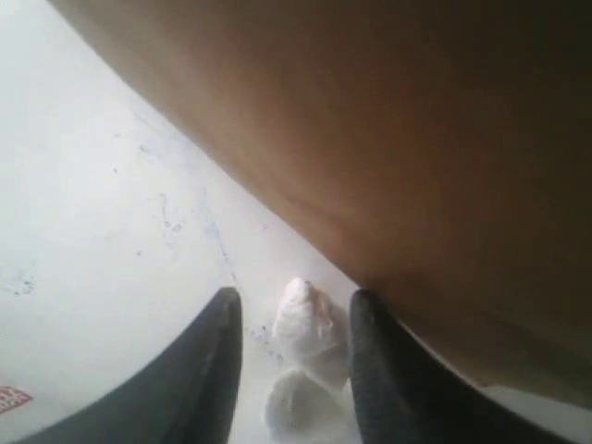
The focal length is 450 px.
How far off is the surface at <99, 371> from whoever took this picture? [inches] 5.5 in from the camera.
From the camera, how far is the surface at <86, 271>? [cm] It's roughly 14.5 cm from the lens.
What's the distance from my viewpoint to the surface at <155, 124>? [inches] I'd estimate 6.1 in.
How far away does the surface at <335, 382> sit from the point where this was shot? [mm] Estimated at 135 mm.
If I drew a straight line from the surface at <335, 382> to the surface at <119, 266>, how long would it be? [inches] Best guess: 3.0 in.
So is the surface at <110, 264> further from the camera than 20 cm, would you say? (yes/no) No
